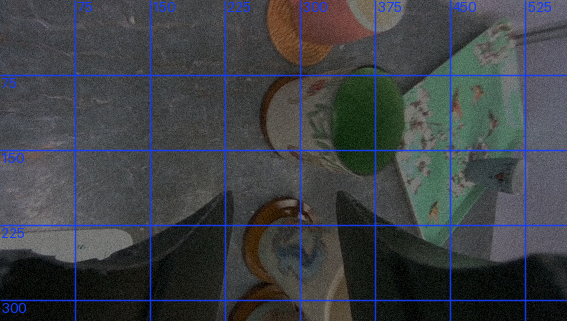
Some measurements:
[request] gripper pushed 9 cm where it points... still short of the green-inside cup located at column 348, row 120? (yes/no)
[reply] Yes.
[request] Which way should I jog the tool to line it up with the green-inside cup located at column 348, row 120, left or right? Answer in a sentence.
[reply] I'd say right.
